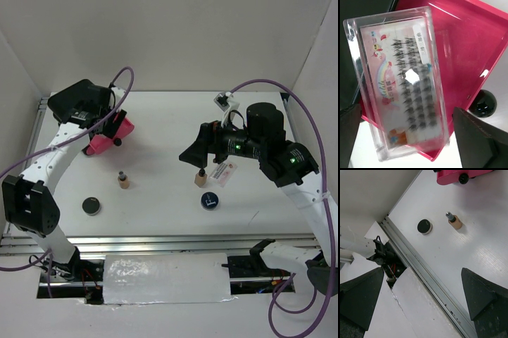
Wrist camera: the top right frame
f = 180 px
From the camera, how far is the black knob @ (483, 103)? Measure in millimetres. The black knob @ (483, 103) sits about 187 millimetres away.
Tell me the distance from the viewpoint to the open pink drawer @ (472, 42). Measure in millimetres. The camera is 202 millimetres from the open pink drawer @ (472, 42).
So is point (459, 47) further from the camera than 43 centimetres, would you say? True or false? false
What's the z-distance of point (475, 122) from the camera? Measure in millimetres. Depth: 107 millimetres.
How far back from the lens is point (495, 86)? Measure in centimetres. Roughly 31.1 centimetres.
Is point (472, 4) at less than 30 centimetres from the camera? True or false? true
